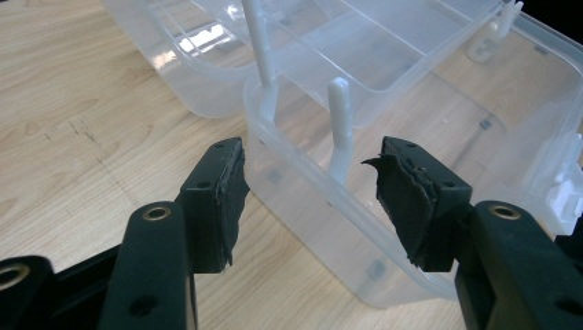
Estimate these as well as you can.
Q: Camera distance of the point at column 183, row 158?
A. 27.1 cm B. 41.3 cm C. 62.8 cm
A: A
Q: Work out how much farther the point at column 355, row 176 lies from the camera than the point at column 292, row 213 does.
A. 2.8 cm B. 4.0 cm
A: B
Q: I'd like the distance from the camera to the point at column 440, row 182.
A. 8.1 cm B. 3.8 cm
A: A
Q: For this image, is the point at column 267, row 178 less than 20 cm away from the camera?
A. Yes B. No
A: B
